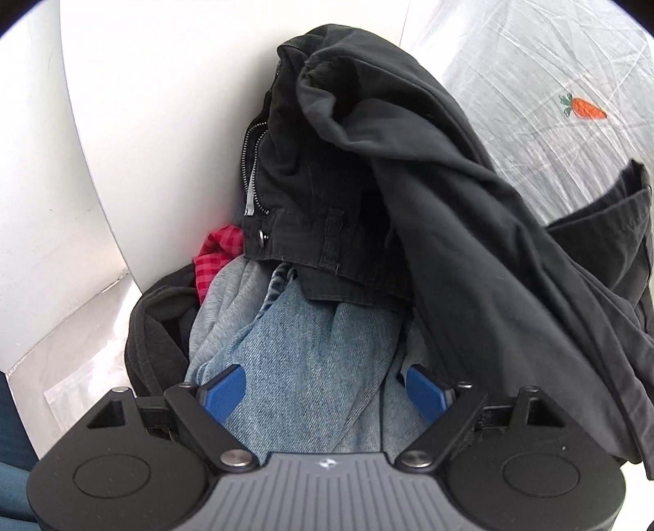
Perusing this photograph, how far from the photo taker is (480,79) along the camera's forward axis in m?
0.316

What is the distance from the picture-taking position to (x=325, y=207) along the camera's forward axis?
242mm

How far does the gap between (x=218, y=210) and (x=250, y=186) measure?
0.161 ft

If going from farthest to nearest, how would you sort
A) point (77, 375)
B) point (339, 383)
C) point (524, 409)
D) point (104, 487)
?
1. point (77, 375)
2. point (339, 383)
3. point (524, 409)
4. point (104, 487)

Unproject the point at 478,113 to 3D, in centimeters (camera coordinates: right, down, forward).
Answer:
(22.8, -27.4, 35.3)

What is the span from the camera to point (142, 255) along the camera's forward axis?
9.93 inches

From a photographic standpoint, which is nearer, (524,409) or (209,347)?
(524,409)

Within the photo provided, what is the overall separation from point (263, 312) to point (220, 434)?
171 millimetres

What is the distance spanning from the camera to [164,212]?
242mm

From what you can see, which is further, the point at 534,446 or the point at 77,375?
the point at 77,375

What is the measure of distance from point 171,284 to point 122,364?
0.365 ft

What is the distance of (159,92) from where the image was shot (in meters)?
0.158

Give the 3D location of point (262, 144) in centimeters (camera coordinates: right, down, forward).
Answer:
(-5.2, -12.5, 22.4)

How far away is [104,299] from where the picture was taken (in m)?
0.308

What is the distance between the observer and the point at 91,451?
4.9cm

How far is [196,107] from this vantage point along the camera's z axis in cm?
19.2

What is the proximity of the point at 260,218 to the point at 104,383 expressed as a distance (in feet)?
0.802

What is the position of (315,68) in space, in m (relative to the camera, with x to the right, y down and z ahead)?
(-0.007, -0.148, 0.157)

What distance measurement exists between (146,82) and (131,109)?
0.022m

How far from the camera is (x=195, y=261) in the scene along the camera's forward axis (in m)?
0.307

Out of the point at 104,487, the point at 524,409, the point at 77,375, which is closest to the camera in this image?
the point at 104,487

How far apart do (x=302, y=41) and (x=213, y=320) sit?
24.4 centimetres

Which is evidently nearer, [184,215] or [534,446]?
[534,446]
